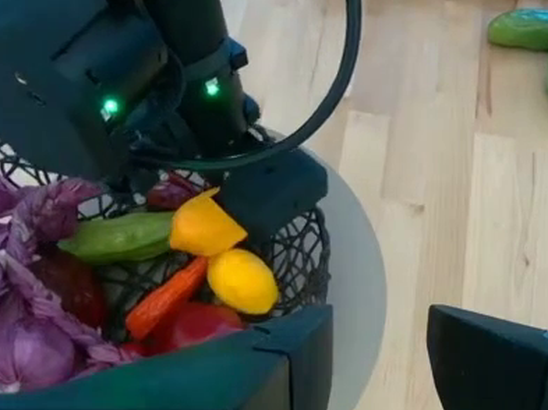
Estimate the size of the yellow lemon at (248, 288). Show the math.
Actual span: about 6.6 cm
Edges: (217, 256), (270, 310)
Apparent span = sqrt((270 - 217)^2 + (310 - 256)^2) = 76 px
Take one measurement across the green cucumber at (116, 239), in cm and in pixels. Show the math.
Actual span: about 3.9 cm
Edges: (114, 217), (118, 260)
Apparent span = sqrt((118 - 114)^2 + (260 - 217)^2) = 43 px
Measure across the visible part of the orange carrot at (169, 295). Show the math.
Actual span: about 8.6 cm
Edges: (129, 331), (206, 263)
Apparent span = sqrt((206 - 129)^2 + (331 - 263)^2) = 103 px
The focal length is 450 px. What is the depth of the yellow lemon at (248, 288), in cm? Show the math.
Depth = focal length * actual span / apparent span = 450 * 6.6 / 76 = 39.1 cm
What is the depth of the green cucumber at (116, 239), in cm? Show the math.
Depth = focal length * actual span / apparent span = 450 * 3.9 / 43 = 40.8 cm
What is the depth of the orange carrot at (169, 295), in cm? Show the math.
Depth = focal length * actual span / apparent span = 450 * 8.6 / 103 = 37.6 cm
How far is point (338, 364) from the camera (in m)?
0.421
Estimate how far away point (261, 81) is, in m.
0.500
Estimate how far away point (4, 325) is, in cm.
28.7
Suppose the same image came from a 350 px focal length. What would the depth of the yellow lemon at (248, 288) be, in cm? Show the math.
Depth = focal length * actual span / apparent span = 350 * 6.6 / 76 = 30.4 cm
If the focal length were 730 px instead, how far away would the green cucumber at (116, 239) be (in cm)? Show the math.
Depth = focal length * actual span / apparent span = 730 * 3.9 / 43 = 66.2 cm
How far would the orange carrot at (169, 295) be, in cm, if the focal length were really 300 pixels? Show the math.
Depth = focal length * actual span / apparent span = 300 * 8.6 / 103 = 25.0 cm
